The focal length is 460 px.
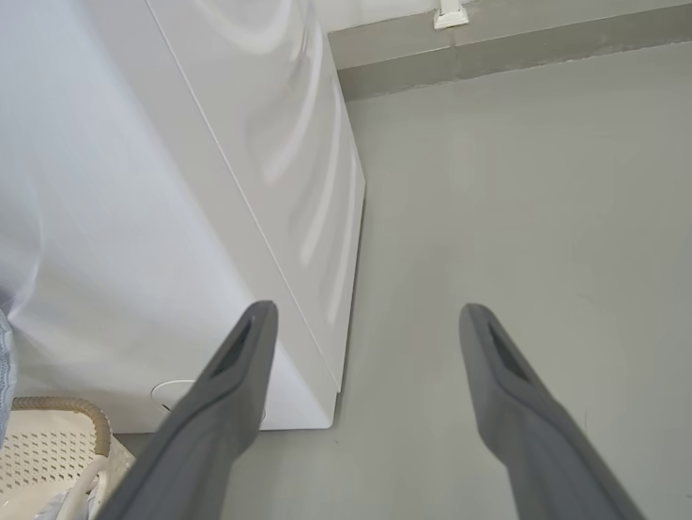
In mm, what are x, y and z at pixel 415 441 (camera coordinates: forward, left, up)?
(448, -65, -171)

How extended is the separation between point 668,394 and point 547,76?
63.2 cm

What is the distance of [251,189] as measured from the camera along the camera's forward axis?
1.060 ft

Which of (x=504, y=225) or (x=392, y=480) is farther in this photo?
(x=504, y=225)

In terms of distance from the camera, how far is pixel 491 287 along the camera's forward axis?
54.9cm

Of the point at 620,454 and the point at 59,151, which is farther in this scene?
the point at 620,454

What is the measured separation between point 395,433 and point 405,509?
68 mm

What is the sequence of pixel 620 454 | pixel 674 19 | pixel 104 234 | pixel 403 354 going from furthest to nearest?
pixel 674 19
pixel 403 354
pixel 620 454
pixel 104 234

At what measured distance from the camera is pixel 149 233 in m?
0.27

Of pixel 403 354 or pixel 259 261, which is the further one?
pixel 403 354

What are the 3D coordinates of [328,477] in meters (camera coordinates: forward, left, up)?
(0.448, 0.017, -0.204)

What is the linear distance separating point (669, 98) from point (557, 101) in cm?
16.6

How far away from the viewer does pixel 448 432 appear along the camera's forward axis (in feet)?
1.46

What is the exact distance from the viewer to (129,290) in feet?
1.04

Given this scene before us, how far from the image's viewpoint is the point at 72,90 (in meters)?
0.21

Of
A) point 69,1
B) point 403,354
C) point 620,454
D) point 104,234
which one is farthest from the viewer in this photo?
point 403,354

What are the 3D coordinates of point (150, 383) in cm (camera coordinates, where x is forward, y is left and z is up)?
(41.6, 17.2, -10.8)

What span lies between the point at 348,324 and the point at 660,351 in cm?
31.5

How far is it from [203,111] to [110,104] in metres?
0.07

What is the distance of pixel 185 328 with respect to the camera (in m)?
0.34

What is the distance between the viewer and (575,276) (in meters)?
0.53

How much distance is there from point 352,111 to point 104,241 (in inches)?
28.82

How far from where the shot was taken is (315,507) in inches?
16.99
